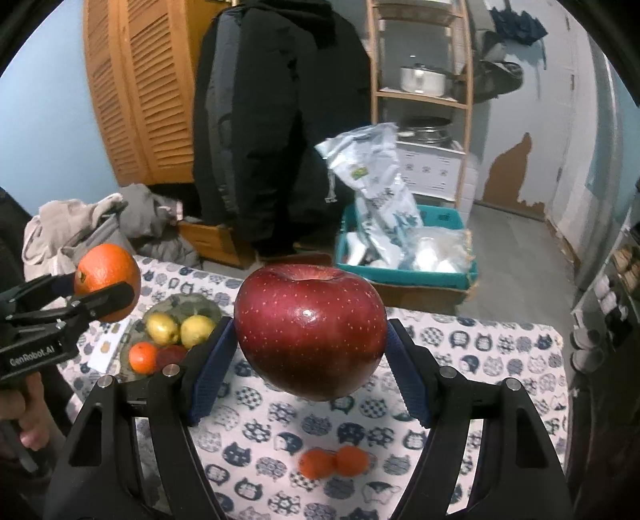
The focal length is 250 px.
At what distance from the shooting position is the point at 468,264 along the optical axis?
473mm

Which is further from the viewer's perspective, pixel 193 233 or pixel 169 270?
pixel 193 233

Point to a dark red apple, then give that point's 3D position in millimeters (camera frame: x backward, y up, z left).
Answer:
(310,329), at (-83, -24, 0)

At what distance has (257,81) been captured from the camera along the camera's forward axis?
1.544 feet

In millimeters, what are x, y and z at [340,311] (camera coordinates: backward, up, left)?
(-87, -19, -11)

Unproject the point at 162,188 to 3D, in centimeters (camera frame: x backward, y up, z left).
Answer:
(-100.3, 34.0, 70.8)

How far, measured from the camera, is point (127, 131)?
2.434 feet

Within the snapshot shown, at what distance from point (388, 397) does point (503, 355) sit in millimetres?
227

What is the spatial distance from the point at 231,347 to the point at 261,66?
62.0 centimetres

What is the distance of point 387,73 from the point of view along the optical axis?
0.730 m

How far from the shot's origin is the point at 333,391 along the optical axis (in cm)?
9.0

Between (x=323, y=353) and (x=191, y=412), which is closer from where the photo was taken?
(x=191, y=412)

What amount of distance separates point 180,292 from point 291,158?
0.433 metres

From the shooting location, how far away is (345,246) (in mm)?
642

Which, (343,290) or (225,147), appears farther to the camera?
(225,147)

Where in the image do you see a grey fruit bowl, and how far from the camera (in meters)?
(187, 306), 0.481 meters

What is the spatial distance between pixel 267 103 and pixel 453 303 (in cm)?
68.0

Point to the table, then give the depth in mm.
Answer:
(480,360), 323 mm

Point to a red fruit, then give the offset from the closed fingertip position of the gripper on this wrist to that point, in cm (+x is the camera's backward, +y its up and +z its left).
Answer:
(170, 355), offset (-20.0, -11.9, 22.4)

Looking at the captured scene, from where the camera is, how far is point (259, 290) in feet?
0.317

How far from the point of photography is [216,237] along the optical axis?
975 mm
